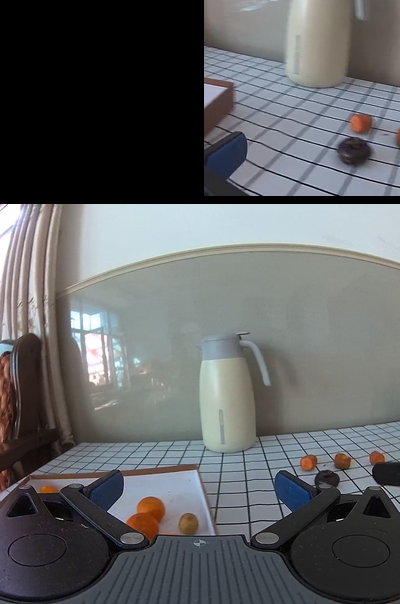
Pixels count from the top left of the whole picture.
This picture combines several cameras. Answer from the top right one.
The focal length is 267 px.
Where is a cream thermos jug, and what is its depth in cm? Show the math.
Location: (320, 21)
Opposite edges: (287, 15), (351, 22)
Apparent span = sqrt((351 - 287)**2 + (22 - 15)**2) = 64 px
Physical span ~ 13.0 cm
Depth = focal length * physical span / apparent span = 267 * 13.0 / 64 = 54.2 cm
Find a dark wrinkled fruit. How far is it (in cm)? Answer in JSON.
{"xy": [354, 150], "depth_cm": 31.1}
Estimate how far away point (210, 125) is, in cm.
34.5
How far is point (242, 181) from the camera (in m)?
0.268
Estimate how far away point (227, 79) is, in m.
0.541
